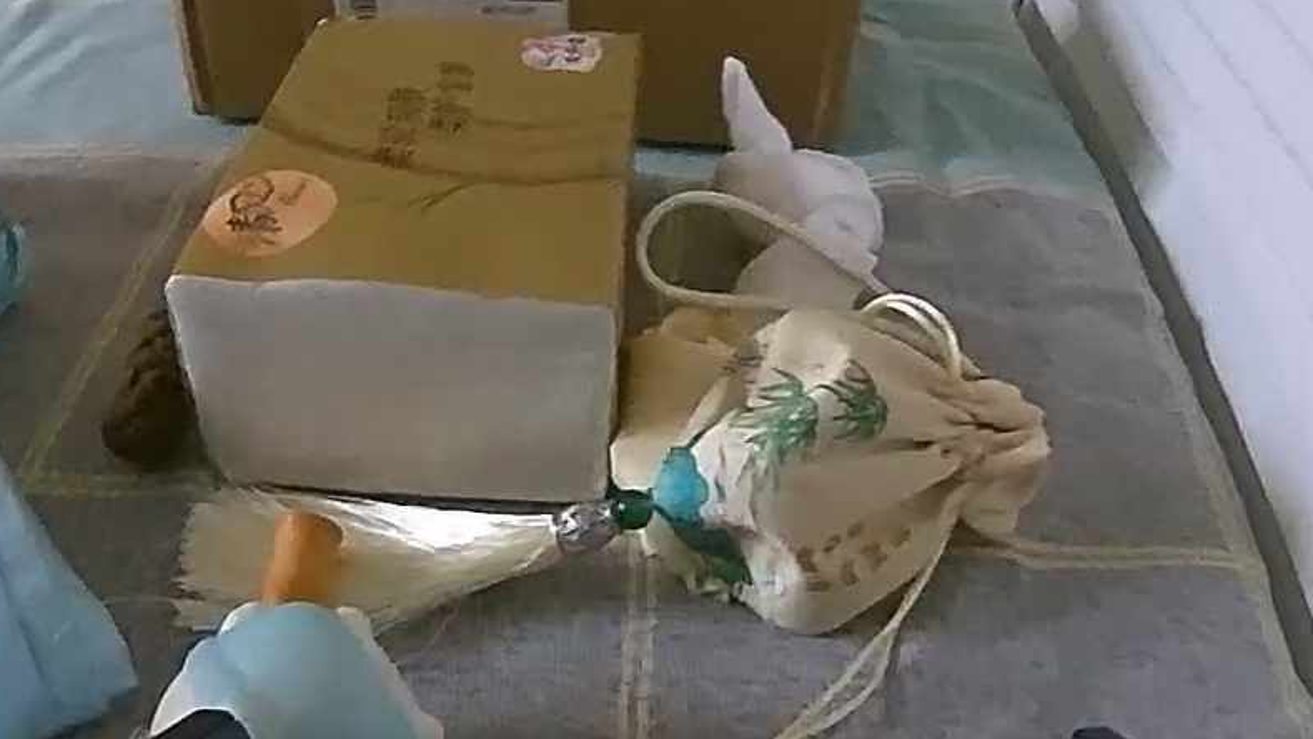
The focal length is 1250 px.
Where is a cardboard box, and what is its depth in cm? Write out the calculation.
Position in the image: (400, 283)
Edges: (186, 242), (625, 271)
Apparent size = sqrt((625 - 186)**2 + (271 - 242)**2) = 440 px
True size ~ 9.4 cm
Depth = focal length * true size / apparent size = 1250 * 9.4 / 440 = 26.7 cm
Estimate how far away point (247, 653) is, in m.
0.197
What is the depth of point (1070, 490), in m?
0.296
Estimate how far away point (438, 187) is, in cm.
26.7
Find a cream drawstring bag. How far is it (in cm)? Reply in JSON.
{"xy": [816, 455], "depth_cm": 23.9}
